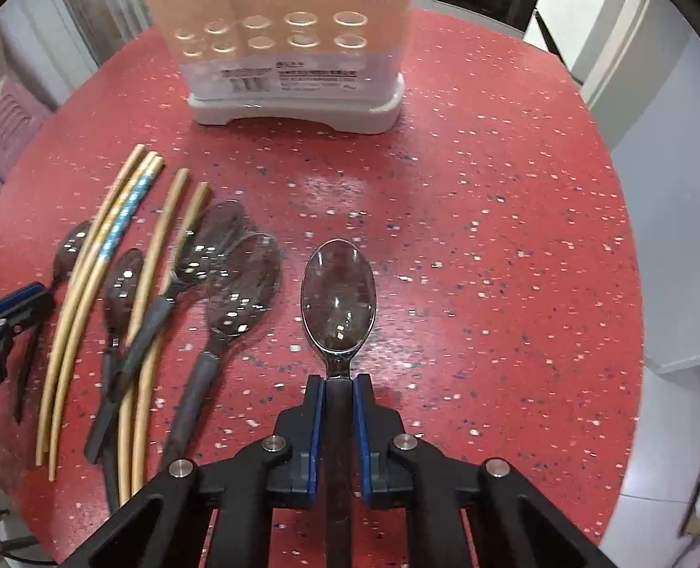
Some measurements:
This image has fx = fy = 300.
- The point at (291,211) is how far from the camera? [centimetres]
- It's 15.7 centimetres away.
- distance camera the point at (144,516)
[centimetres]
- Maybe 4.1 centimetres.
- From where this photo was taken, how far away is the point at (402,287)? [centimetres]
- I'd estimate 14.3 centimetres.
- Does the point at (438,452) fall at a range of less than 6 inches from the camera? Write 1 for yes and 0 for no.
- 1
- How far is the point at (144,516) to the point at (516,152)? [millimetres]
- I get 266 millimetres.
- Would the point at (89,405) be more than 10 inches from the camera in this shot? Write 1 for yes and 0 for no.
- 0
